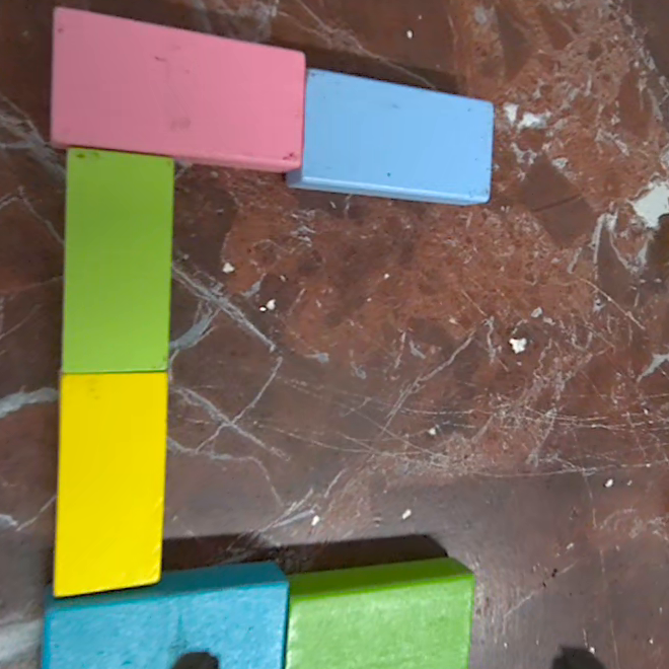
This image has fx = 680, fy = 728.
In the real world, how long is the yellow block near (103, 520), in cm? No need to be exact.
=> Somewhere around 5 cm.
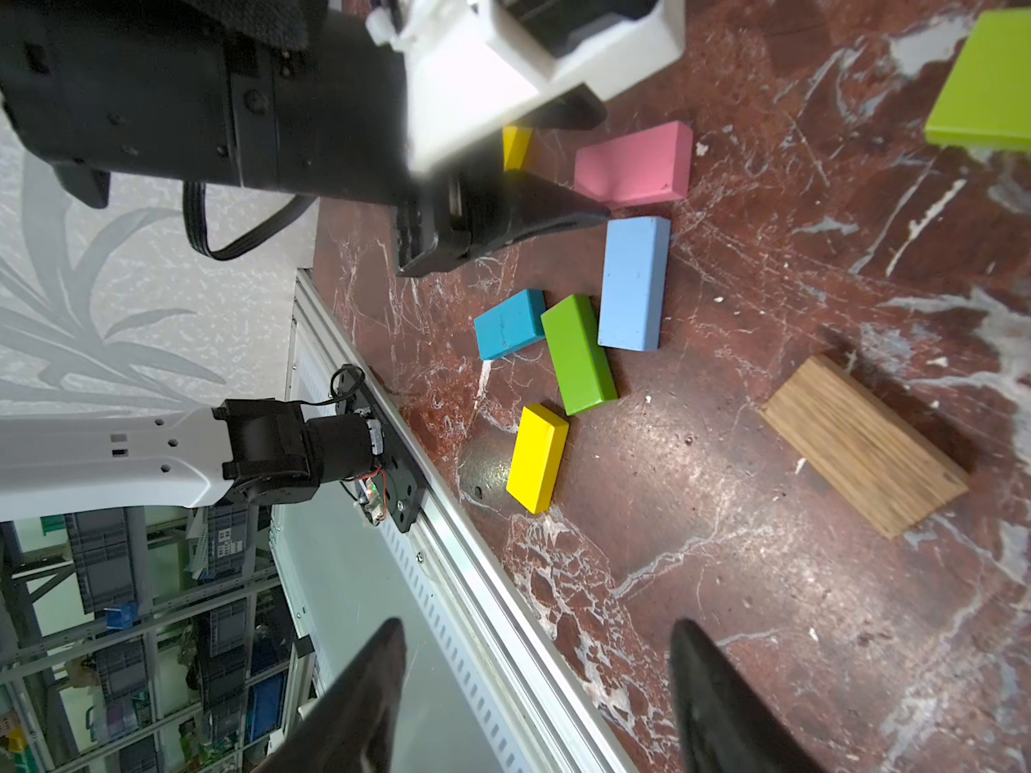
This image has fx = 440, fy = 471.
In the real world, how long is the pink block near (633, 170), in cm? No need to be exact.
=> Somewhere around 6 cm.
